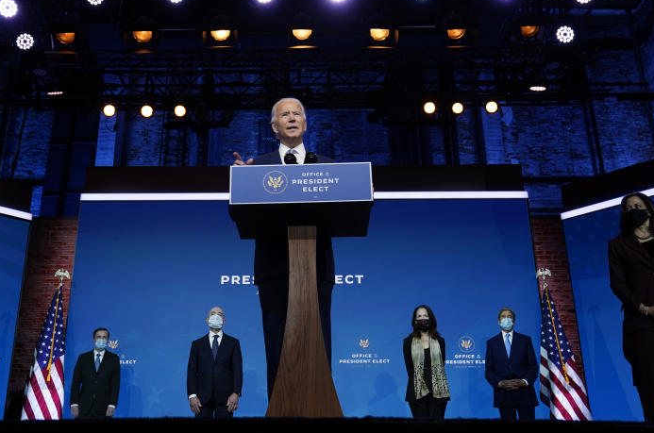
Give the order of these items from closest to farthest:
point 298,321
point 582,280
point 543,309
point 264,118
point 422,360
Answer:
point 298,321
point 422,360
point 543,309
point 582,280
point 264,118

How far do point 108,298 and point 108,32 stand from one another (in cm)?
575

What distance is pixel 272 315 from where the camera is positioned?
2.72 meters

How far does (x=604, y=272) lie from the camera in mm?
8513

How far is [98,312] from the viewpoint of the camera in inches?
321

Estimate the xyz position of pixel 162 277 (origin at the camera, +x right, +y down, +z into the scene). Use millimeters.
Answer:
(-2198, 820, 8301)

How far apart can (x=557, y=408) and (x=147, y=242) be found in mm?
5363

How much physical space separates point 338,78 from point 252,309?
5.57m

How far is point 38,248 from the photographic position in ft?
28.9

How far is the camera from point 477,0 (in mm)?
8018

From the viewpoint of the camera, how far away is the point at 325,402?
2391mm

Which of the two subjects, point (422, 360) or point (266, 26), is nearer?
point (422, 360)

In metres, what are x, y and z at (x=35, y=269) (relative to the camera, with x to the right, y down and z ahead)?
(-4.16, 0.76, 8.75)

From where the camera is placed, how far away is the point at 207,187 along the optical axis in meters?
8.63

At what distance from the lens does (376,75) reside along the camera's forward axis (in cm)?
1040

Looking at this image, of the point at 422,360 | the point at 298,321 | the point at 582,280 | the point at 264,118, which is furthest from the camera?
the point at 264,118

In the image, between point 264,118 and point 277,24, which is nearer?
point 277,24

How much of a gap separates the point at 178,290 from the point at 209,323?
2.57m

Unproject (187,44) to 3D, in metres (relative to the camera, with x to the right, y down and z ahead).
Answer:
(-2.70, -3.32, 11.88)

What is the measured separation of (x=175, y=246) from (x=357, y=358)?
2833mm

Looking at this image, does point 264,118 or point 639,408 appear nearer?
point 639,408

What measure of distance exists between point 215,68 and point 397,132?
3.96 metres

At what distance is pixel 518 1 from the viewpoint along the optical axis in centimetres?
801
